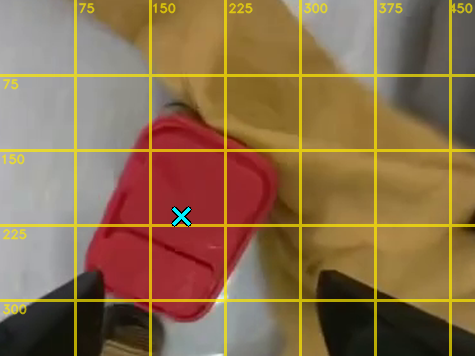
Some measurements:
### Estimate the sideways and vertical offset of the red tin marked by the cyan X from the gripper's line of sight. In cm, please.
0.9cm to the left, 1.3cm up

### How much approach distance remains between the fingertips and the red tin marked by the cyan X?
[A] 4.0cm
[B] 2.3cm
[B] 2.3cm

